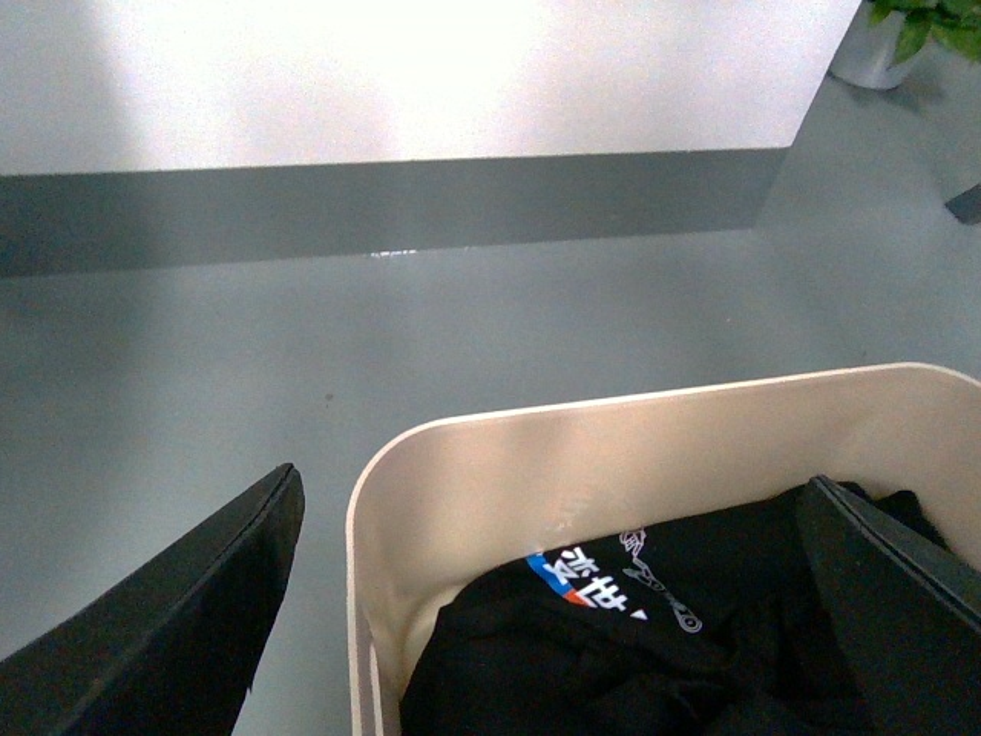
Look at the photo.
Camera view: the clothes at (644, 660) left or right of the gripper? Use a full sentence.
To line up with the clothes at (644, 660), the gripper must shift right.

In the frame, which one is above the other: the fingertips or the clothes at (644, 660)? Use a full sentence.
In the frame, the fingertips are above the clothes at (644, 660).

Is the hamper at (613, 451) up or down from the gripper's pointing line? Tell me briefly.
The gripper should go down.

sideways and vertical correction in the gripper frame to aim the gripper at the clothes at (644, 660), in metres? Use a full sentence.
The gripper should go 0.087 metres to the right and 0.272 metres down.

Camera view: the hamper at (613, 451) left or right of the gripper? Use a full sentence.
To line up with the hamper at (613, 451), the gripper must shift right.

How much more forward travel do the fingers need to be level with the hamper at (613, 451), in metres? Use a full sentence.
The fingertips would come level with the hamper at (613, 451) after a forward move of 0.185 metres.

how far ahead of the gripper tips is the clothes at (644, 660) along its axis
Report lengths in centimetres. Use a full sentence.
Depth-wise, along the approach, the clothes at (644, 660) lies in front of the fingers by 16.2 centimetres.

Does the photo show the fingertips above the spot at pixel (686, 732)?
Yes.

